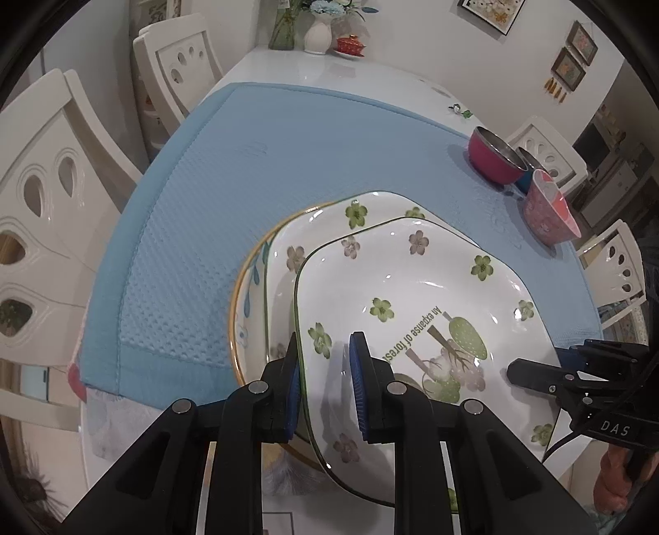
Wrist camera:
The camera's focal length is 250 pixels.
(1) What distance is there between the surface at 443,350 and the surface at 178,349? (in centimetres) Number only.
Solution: 16.7
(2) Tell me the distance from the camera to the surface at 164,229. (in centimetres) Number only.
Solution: 17.6
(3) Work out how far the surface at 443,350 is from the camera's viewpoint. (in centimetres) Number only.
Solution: 14.0
